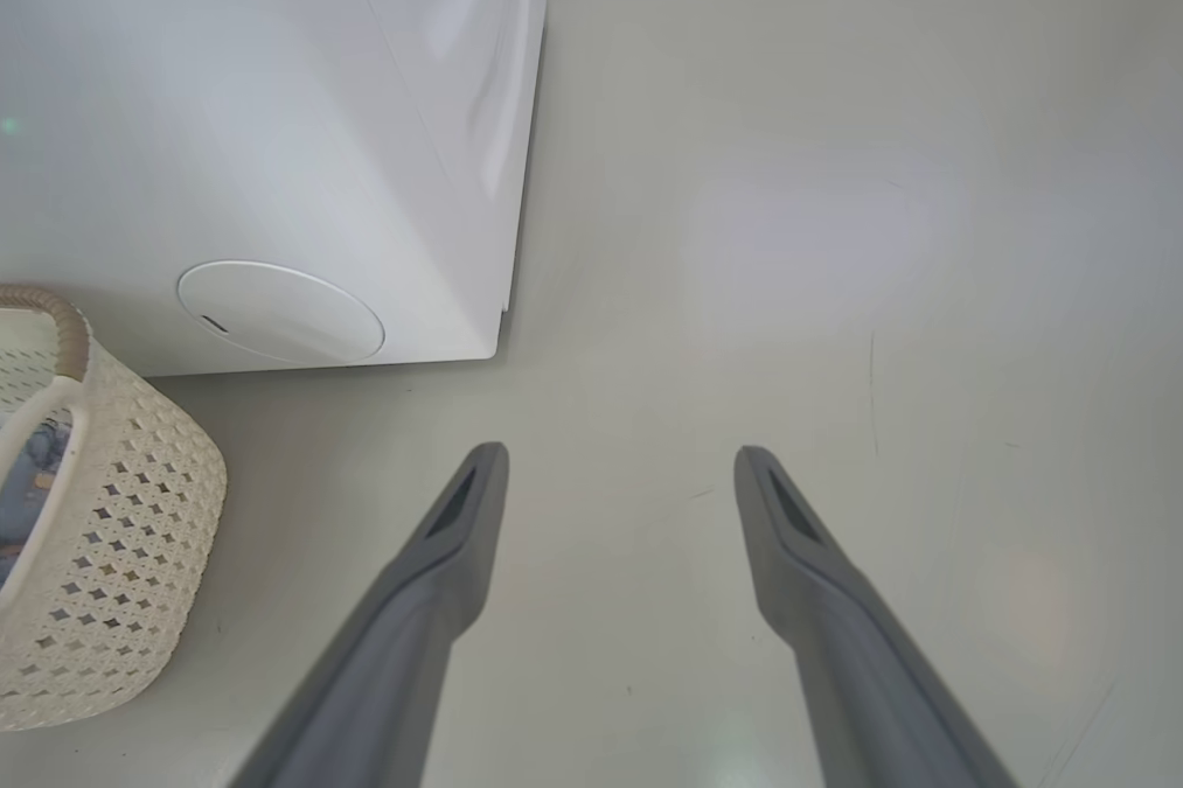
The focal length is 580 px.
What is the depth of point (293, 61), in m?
0.18
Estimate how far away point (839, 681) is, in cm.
6.2
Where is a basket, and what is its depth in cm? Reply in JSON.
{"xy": [34, 657], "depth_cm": 23.7}
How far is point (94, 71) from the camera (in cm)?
18.7
